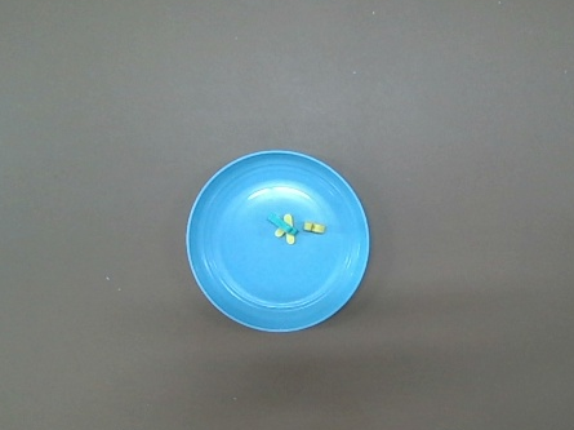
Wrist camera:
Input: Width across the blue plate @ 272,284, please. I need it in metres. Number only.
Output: 0.196
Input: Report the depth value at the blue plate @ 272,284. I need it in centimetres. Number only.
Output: 56.3
